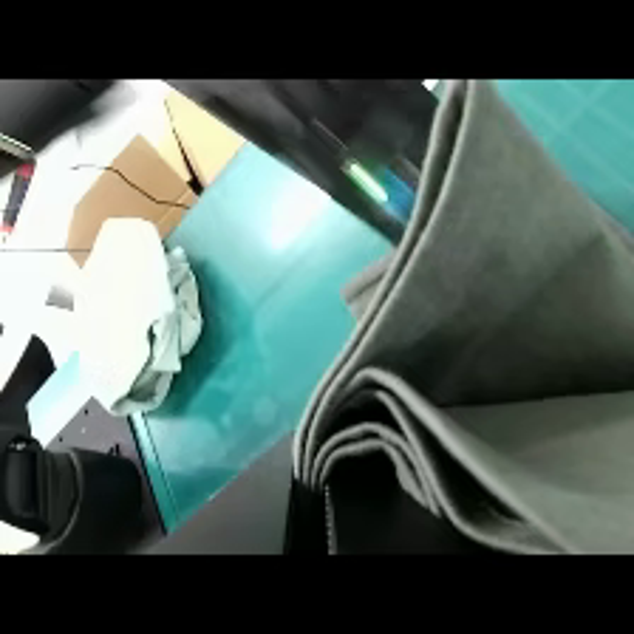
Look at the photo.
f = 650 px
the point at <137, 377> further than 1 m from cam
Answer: nope
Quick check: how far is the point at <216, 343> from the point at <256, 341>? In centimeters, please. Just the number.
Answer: 5.3
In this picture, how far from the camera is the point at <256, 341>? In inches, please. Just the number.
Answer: 22.6
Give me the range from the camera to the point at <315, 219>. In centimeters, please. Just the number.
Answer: 56.1
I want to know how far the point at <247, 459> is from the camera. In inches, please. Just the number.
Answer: 21.5
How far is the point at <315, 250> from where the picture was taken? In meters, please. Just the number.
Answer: 0.553
